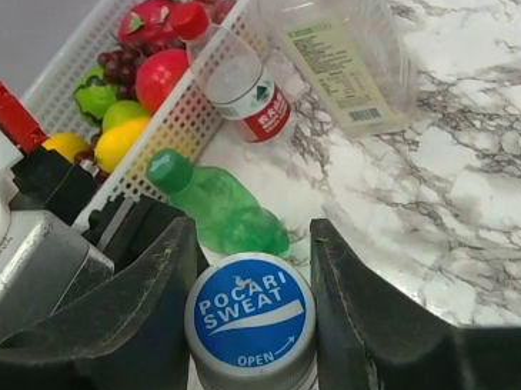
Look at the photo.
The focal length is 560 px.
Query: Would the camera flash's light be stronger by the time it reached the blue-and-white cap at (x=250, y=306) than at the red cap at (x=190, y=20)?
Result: yes
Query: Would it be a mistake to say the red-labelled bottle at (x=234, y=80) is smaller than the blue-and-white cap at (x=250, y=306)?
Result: yes
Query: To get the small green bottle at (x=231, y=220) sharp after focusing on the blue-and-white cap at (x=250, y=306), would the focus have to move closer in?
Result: no
